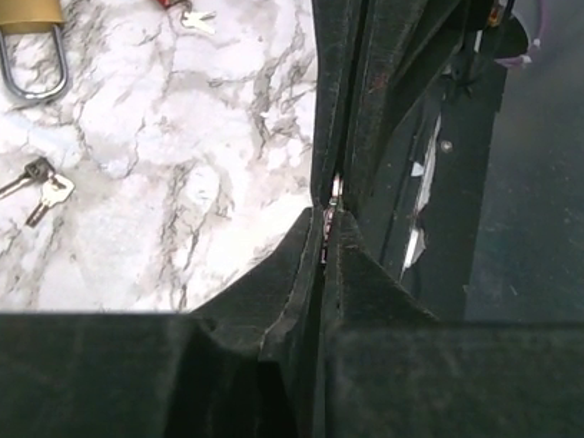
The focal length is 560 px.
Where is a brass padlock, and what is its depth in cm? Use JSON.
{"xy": [19, 5], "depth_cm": 44.8}
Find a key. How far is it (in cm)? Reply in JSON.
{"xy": [56, 189], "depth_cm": 40.9}
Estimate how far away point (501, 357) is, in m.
0.032
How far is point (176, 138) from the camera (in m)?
0.460
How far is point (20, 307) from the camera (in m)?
0.369
